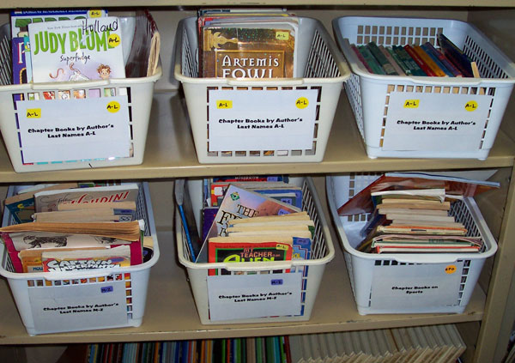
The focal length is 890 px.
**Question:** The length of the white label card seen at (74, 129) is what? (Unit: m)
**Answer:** 0.15

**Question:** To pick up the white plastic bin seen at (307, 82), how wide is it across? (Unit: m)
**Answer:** 0.23

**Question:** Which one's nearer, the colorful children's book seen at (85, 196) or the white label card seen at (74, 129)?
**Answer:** white label card

